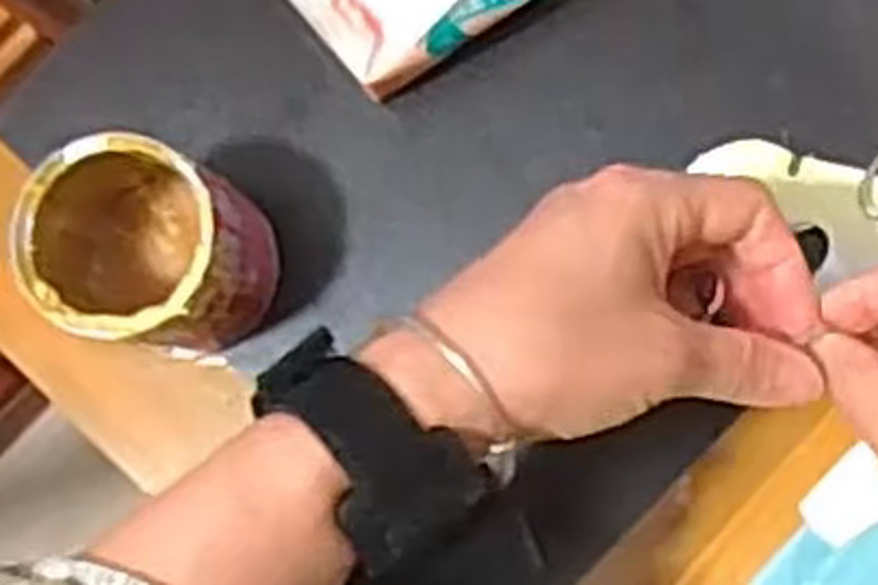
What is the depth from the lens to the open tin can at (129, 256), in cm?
49.6
